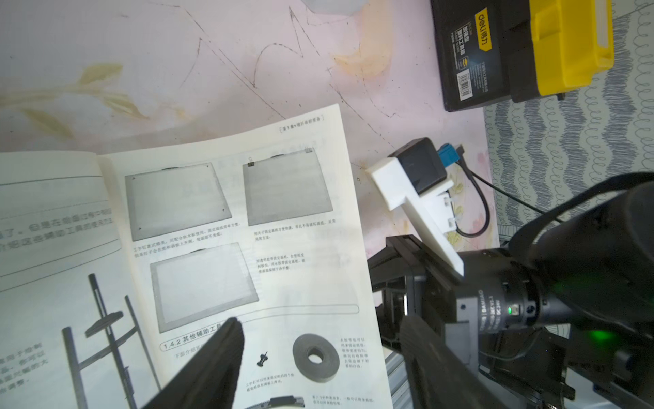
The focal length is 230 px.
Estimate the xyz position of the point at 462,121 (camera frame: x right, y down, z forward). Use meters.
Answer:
(0.263, -0.140, 0.435)

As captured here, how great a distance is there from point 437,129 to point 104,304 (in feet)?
1.480

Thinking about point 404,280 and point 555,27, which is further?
point 555,27

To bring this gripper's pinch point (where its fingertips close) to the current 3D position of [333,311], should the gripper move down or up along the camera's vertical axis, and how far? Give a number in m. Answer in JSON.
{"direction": "down", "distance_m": 0.028}

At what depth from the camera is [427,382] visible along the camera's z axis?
0.254 ft

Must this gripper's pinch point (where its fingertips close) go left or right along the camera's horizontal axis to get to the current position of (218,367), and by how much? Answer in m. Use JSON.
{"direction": "left", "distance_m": 0.034}

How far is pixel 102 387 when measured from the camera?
133 mm

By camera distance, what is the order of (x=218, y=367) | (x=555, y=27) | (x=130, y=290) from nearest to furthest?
(x=218, y=367), (x=130, y=290), (x=555, y=27)

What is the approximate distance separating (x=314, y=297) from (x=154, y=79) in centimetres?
20.7

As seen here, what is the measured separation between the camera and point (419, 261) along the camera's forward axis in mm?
177

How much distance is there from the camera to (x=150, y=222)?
0.171 metres

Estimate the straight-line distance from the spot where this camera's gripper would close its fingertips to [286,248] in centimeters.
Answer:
9.0

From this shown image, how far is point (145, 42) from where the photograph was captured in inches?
7.20

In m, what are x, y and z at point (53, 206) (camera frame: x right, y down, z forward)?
(-0.159, 0.004, 0.135)

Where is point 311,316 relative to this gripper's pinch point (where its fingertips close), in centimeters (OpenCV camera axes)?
(-1.0, 3.4, 8.4)

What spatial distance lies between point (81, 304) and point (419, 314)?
0.711 feet

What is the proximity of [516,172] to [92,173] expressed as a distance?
0.702m

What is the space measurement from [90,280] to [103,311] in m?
0.020

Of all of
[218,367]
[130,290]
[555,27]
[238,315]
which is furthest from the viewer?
[555,27]

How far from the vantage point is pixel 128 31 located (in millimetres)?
177

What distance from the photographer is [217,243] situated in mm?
189

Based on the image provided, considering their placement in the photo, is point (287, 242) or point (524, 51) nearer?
point (287, 242)

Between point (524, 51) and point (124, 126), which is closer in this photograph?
point (124, 126)

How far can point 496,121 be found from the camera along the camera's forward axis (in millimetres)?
534

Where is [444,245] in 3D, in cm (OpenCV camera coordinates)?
(8.4, 2.9, 15.9)

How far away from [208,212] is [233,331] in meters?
0.122

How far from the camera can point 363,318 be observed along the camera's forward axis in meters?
0.167
